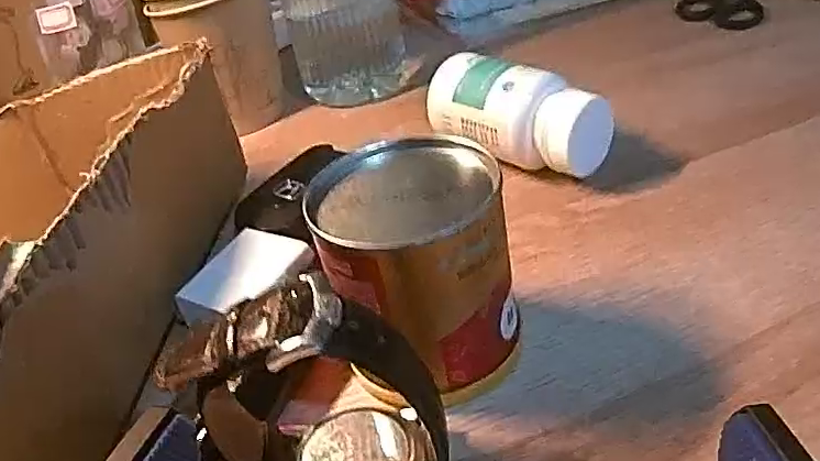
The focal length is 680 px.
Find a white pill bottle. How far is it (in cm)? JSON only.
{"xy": [519, 112], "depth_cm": 26.6}
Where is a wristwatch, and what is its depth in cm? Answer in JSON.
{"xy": [348, 434], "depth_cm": 18.6}
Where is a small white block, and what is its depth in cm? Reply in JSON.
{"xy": [239, 274], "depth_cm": 22.5}
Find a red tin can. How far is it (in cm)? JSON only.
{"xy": [420, 269], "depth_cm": 16.5}
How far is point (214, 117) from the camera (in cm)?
26.7
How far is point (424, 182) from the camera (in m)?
0.19
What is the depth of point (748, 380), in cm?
18.3
